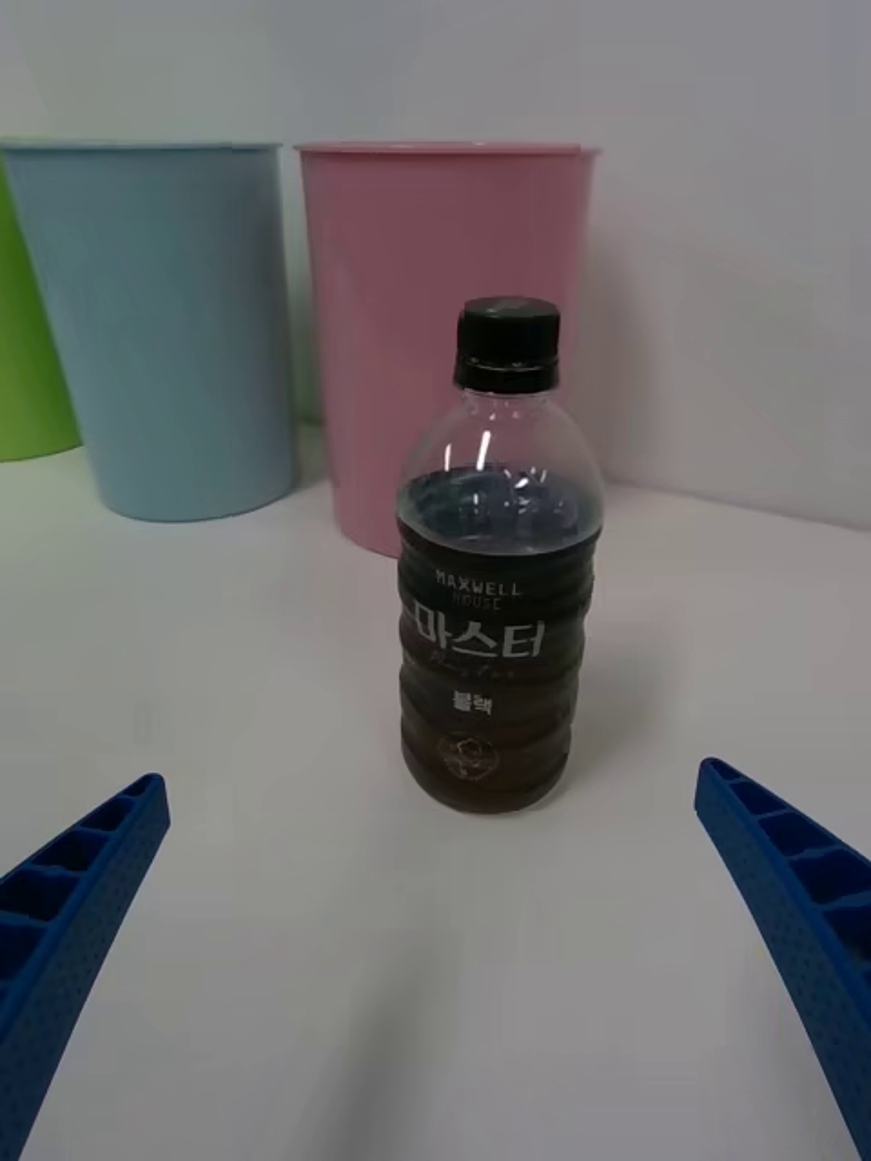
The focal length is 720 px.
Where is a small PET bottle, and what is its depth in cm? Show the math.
Pixel: (499, 592)
Edges: (400, 555), (594, 555)
Size in pixels = 594 − 400 = 194 px
Physical size ≈ 6.2 cm
Depth = focal length × physical size ÷ size in pixels = 720 × 6.2 ÷ 194 = 23.0 cm
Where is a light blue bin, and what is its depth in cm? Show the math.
Pixel: (176, 327)
Edges: (139, 146), (163, 520)
Size in pixels = √((163 − 139)² + (520 − 146)²) = 375 px
Physical size ≈ 22.1 cm
Depth = focal length × physical size ÷ size in pixels = 720 × 22.1 ÷ 375 = 42.4 cm
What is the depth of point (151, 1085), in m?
0.197
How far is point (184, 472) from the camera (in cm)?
47.0
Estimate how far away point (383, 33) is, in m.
0.459
